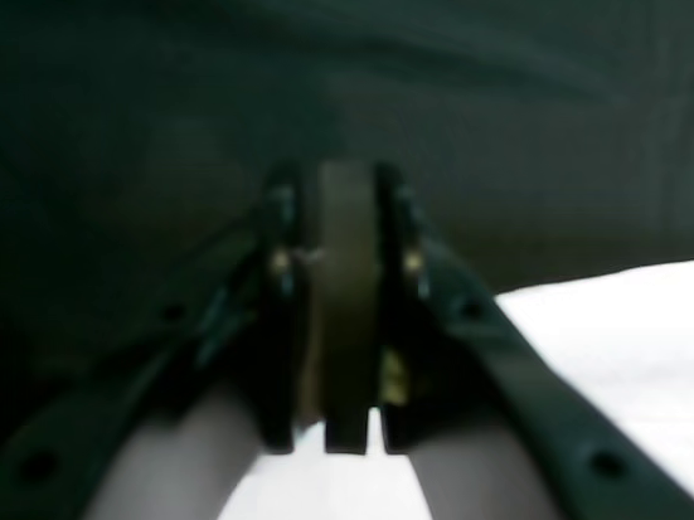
Compared with the point at (127, 440), the point at (205, 276) is farther from the lens by 2.5 cm.
Compared with the point at (193, 152), the point at (486, 242) is farther from the lens by 5.8 cm.
Compared with the point at (8, 5), the point at (659, 232) is farther from the lens by 13.6 cm.
